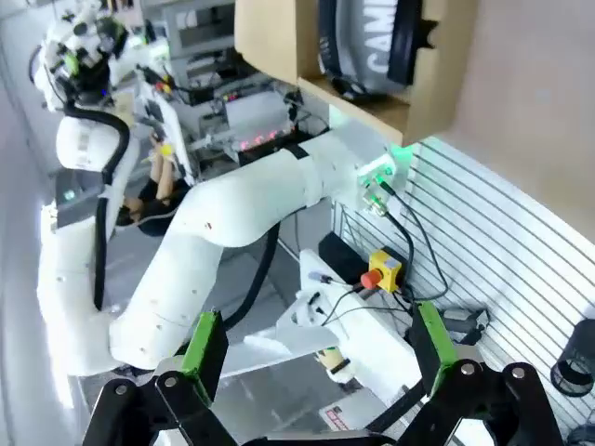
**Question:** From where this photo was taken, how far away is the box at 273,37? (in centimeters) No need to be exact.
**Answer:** 41

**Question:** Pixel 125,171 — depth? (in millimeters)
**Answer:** 619

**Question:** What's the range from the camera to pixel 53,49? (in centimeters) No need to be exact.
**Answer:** 41

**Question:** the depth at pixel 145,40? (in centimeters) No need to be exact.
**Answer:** 191

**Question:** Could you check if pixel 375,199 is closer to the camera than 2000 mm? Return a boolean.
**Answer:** true

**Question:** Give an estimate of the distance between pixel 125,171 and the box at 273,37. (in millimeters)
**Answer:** 406

